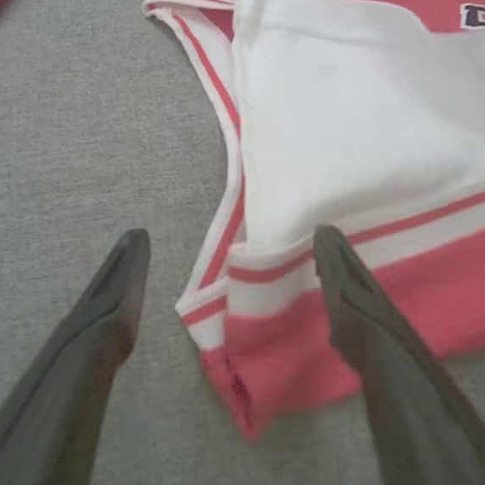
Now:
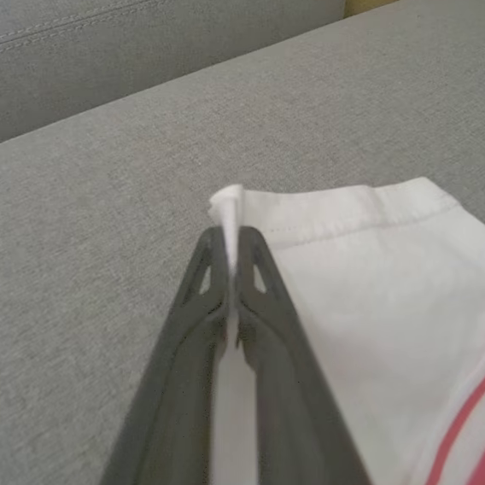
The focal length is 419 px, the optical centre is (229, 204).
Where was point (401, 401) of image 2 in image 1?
out of view
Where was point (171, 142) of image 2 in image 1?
out of view
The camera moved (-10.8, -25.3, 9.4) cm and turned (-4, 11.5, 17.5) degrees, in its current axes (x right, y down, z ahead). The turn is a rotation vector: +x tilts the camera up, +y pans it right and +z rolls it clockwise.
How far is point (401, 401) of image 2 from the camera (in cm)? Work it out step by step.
In image 1: out of view, so can't triangulate
Depth ≈ 13.3 cm
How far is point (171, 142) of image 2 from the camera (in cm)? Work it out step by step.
In image 1: out of view, so can't triangulate
Depth ≈ 20.9 cm
